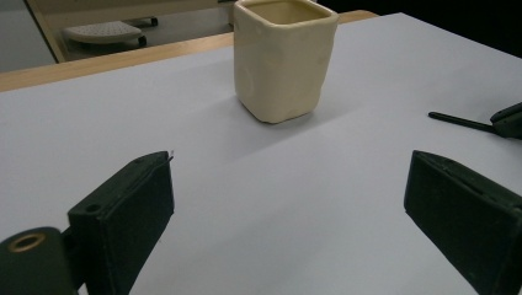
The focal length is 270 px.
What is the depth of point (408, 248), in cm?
19.7
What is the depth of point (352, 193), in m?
0.231
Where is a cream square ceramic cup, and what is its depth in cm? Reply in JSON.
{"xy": [285, 28], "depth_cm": 21.5}
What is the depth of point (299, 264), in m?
0.183
